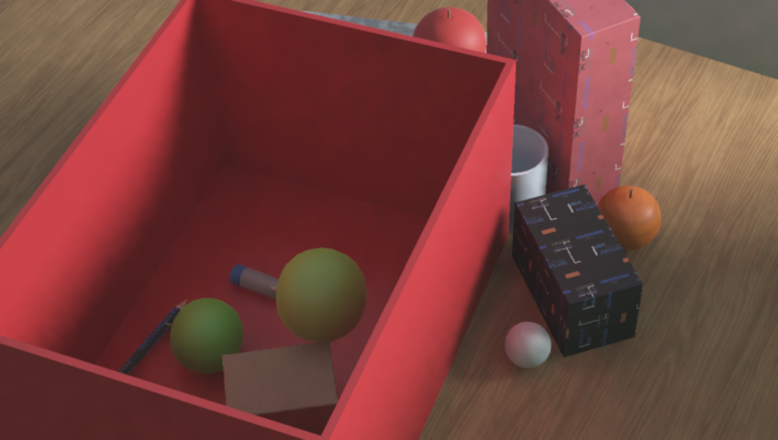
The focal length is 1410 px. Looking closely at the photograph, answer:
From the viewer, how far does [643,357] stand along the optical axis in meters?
1.227

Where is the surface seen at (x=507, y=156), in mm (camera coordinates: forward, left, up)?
(1229, -104, 56)

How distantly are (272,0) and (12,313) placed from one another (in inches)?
23.96

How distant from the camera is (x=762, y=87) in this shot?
145.1 centimetres

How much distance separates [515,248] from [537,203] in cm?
6.0

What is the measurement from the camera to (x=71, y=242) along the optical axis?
1140 mm

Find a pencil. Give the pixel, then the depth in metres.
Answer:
(150,340), 1.240 metres

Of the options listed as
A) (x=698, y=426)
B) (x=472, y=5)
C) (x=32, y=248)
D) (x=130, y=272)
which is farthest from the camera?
(x=472, y=5)

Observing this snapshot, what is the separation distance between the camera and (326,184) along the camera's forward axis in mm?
1360

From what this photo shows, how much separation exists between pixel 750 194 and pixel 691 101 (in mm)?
138

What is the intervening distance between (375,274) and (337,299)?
19.4cm

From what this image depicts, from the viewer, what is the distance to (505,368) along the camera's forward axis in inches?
48.18

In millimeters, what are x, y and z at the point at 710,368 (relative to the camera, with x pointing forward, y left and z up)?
(1216, -278, -129)

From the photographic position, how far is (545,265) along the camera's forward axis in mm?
1210

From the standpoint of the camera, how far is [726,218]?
4.369 ft

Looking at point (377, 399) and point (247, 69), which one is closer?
point (377, 399)

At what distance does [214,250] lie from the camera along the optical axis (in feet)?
4.335

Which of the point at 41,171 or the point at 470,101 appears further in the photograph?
the point at 41,171
